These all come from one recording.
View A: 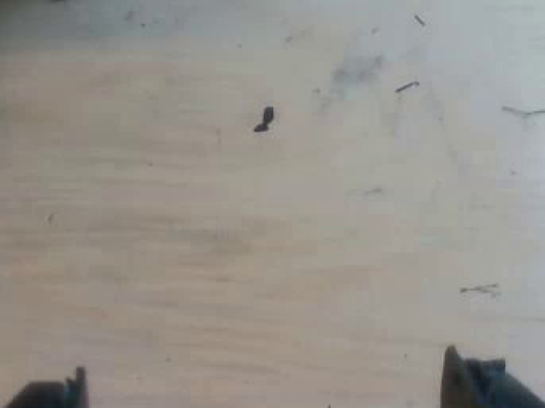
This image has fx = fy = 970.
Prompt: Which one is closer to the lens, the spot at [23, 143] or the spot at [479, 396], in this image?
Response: the spot at [479, 396]

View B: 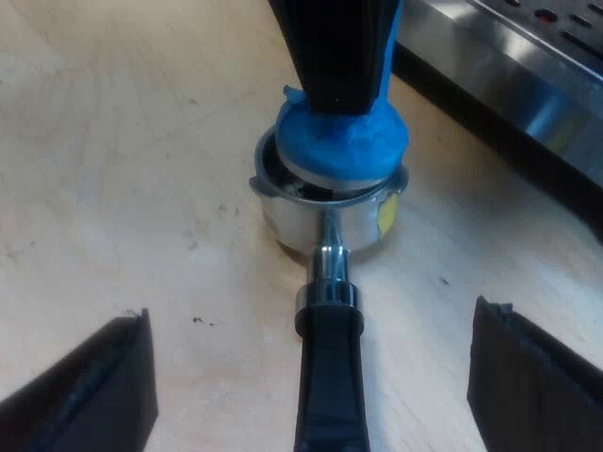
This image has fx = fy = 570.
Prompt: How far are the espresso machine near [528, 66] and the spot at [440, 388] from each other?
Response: 149 millimetres

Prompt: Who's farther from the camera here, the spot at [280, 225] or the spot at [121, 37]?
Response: the spot at [121, 37]

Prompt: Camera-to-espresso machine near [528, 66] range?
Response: 261 millimetres

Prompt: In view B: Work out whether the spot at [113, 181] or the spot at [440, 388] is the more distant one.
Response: the spot at [113, 181]

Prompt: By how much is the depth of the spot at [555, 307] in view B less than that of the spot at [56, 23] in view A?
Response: 172 millimetres

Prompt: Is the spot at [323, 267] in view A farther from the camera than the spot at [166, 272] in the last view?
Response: yes

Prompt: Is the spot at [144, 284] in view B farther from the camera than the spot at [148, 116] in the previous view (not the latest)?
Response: no

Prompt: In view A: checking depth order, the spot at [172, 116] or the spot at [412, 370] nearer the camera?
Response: the spot at [412, 370]

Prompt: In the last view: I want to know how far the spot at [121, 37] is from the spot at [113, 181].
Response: 112 millimetres

